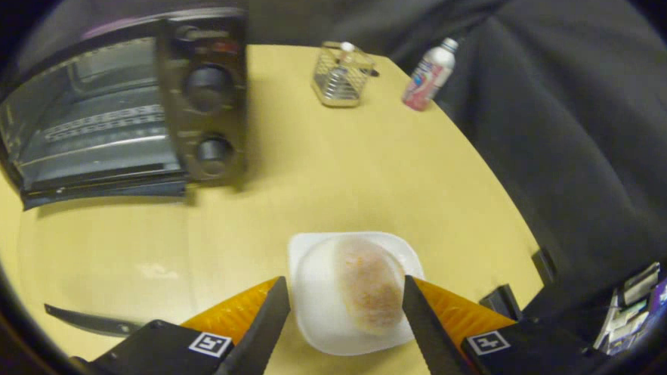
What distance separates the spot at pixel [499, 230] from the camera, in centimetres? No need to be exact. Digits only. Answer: 33
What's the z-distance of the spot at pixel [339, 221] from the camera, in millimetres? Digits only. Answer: 270
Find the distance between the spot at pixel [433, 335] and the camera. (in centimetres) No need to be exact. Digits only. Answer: 8
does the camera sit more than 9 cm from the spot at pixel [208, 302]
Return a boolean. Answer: true
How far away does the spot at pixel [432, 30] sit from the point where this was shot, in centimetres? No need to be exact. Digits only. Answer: 58
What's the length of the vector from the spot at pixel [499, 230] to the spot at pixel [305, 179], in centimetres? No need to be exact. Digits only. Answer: 32
